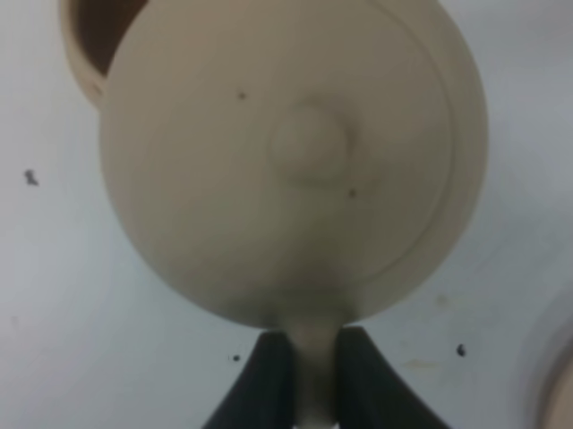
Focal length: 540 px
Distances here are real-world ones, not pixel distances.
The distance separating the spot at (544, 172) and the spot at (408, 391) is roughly 0.18 metres.
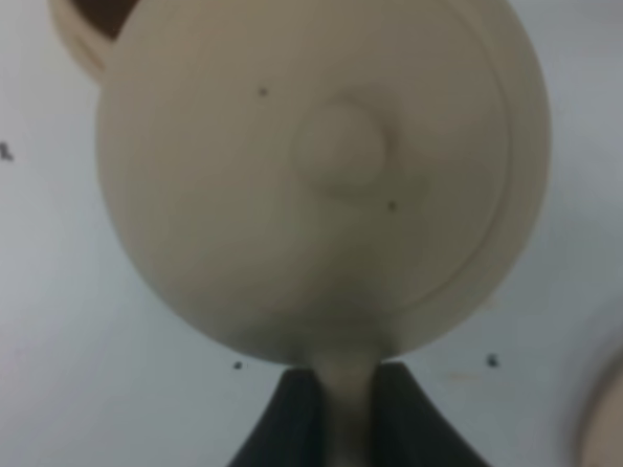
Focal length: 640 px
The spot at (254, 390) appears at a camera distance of 0.23 metres.
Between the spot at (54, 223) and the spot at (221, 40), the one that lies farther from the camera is the spot at (54, 223).
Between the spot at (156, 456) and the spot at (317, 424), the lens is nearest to the spot at (317, 424).
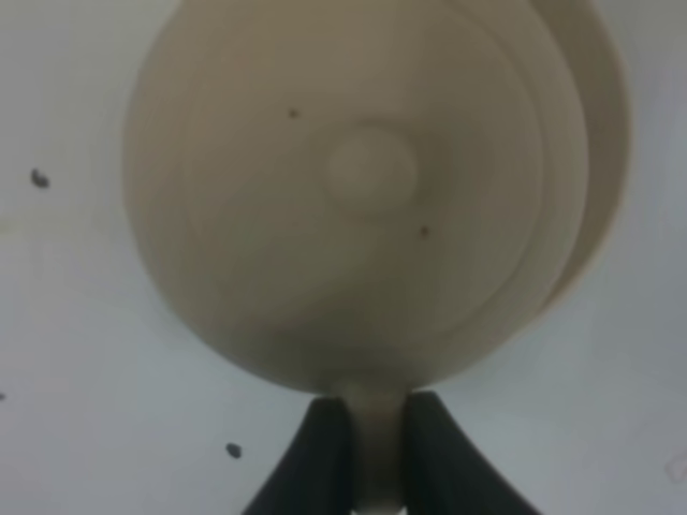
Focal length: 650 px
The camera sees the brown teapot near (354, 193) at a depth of 0.15 metres.
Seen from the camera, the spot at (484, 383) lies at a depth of 0.18 metres.
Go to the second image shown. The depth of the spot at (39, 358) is 0.21 metres.
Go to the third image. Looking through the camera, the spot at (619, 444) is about 0.18 metres away.
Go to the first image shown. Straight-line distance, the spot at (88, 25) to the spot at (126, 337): 0.11 metres.
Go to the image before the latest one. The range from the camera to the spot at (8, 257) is 0.20 metres.
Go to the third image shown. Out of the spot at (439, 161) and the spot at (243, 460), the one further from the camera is the spot at (243, 460).
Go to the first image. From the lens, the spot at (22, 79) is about 0.19 metres away.
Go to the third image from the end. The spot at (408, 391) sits 0.09 metres from the camera.
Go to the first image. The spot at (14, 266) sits 0.20 metres from the camera.
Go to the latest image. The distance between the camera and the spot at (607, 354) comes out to 0.18 metres.
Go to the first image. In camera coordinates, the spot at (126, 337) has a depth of 0.21 metres.
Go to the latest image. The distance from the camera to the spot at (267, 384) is 0.18 metres.
